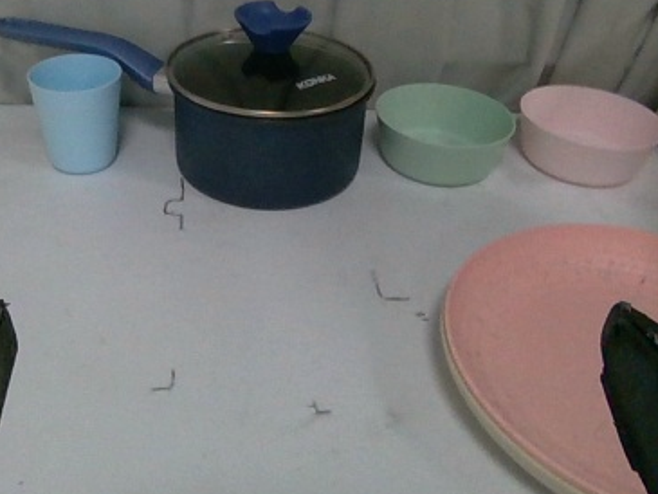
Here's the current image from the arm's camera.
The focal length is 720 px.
How far are the gripper fingertips from the pink plate near (552, 345)? -> It measures 394 millimeters.
